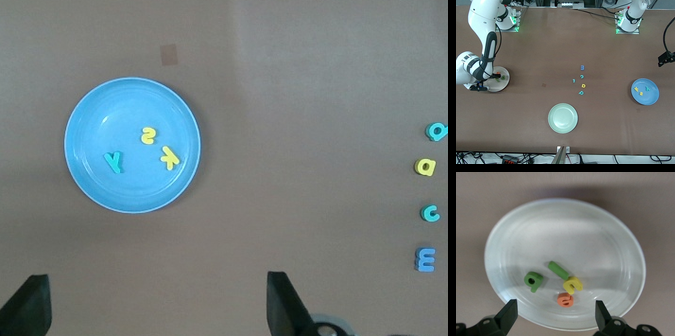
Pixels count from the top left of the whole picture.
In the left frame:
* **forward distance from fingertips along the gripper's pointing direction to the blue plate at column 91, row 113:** 38.1 cm
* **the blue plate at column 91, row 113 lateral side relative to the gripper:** left
